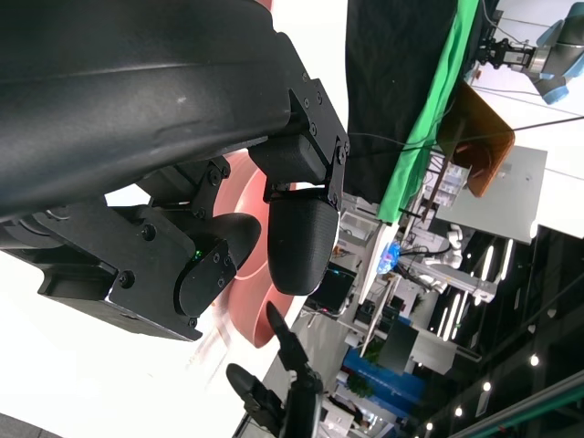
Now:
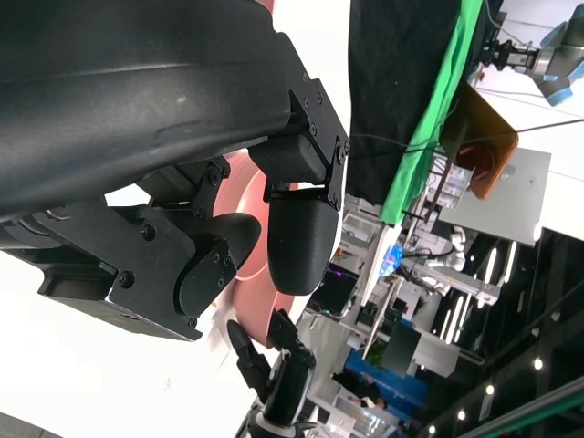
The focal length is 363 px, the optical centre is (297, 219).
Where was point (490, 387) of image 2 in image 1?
[487, 383]
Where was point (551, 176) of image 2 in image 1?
[547, 174]
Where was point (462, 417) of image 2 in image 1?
[459, 414]
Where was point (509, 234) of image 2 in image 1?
[506, 231]
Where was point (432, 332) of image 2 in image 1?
[430, 329]
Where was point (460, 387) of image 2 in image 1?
[457, 384]
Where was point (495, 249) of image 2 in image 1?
[491, 247]
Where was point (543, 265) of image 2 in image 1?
[539, 262]
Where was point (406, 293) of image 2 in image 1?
[403, 291]
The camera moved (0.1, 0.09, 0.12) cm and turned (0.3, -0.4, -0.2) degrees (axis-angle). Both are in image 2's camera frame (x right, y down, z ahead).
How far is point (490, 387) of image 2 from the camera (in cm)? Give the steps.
Same point in image 1: (487, 383)
Lens distortion: small
With the camera's turn undone = (487, 383) rotated by (-0.3, 0.4, 0.2) degrees = (490, 387)
Shift in x = 490 − 490 = 0 px, too small to triangulate
Estimated depth ≈ 415.7 cm
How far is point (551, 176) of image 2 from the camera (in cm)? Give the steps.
Same point in image 1: (547, 174)
Lens distortion: small
With the camera's turn undone = (547, 174) rotated by (-0.3, 0.4, 0.2) degrees = (551, 177)
Shift in y = 177 − 176 = 1 px, too small to triangulate
Estimated depth ≈ 192.8 cm
